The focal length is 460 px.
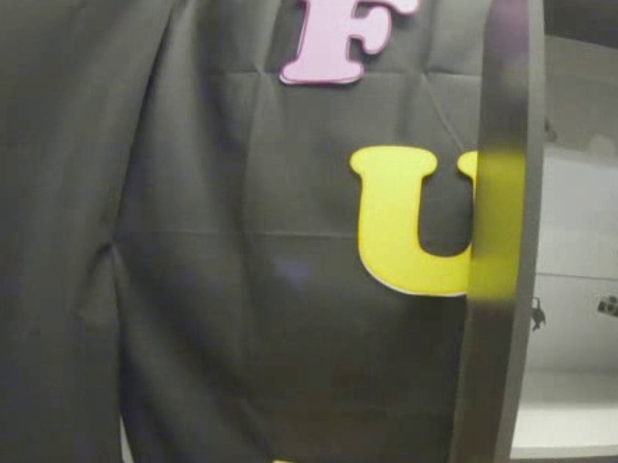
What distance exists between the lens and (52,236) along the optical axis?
31.88 inches

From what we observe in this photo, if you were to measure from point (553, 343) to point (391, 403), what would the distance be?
0.371m

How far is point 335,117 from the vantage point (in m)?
0.916

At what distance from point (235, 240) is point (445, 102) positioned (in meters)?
0.542

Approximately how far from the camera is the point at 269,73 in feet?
3.124

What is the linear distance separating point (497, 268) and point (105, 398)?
86.2 centimetres

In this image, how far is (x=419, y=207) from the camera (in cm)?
84.5

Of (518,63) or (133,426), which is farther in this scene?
(133,426)

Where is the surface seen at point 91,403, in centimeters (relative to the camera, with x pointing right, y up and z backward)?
(-49.6, -38.5, -82.0)

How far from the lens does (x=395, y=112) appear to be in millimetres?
886

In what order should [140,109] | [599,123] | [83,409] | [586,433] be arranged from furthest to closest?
[140,109] → [83,409] → [599,123] → [586,433]

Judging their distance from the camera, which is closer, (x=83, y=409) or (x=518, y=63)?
(x=518, y=63)

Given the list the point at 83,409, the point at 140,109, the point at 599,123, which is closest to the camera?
the point at 599,123

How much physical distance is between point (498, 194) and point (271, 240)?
534 millimetres

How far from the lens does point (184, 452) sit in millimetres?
921

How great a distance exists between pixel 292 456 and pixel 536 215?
0.827 meters

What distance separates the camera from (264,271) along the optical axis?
90.6cm

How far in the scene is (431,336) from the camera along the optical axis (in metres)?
0.813

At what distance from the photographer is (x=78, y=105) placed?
2.852ft

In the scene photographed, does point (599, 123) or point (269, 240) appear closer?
point (599, 123)

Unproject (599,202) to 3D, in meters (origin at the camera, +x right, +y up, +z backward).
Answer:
(0.455, 0.068, -0.604)

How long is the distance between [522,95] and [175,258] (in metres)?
0.789

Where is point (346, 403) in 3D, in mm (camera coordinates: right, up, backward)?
(66, -399, -850)
